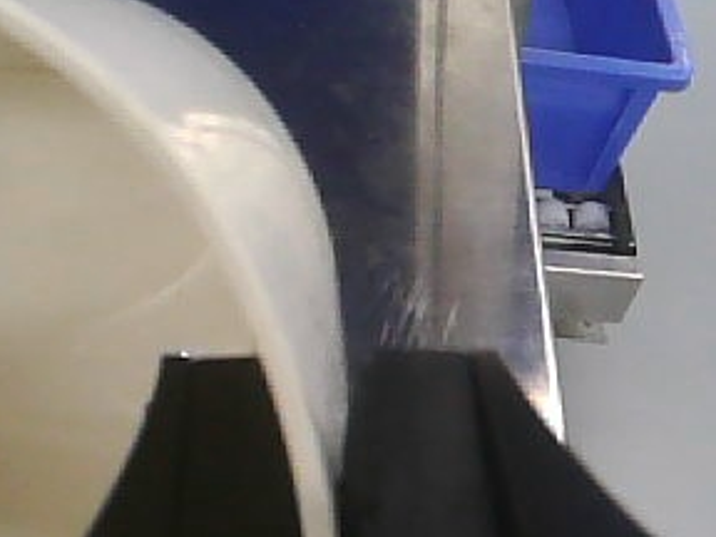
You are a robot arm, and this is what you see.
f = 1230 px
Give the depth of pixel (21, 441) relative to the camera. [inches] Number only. 7.0
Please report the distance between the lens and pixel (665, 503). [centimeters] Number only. 115.9
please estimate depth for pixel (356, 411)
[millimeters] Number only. 104
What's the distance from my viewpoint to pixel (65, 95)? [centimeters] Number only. 15.8
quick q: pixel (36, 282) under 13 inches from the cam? Yes.
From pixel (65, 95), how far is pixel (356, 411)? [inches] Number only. 2.9
